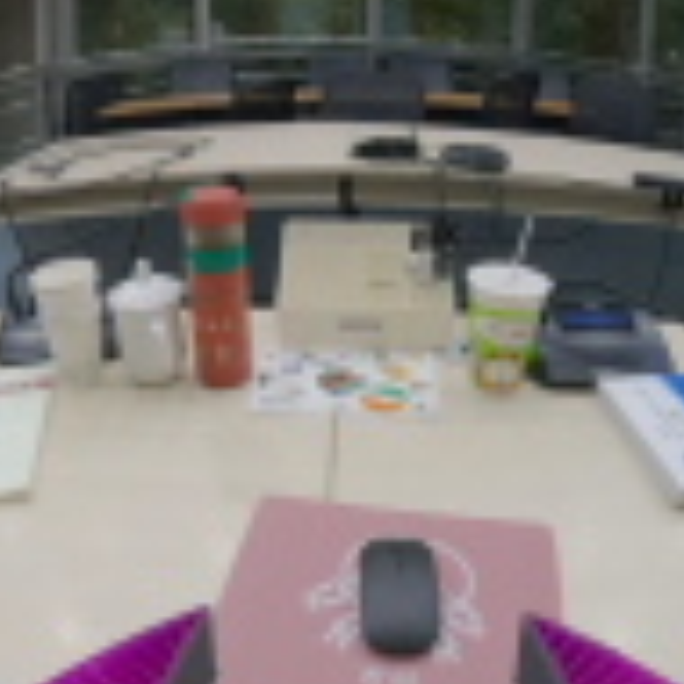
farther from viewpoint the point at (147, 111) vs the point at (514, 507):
the point at (147, 111)
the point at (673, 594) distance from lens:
0.438 metres
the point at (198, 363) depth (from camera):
0.715 metres
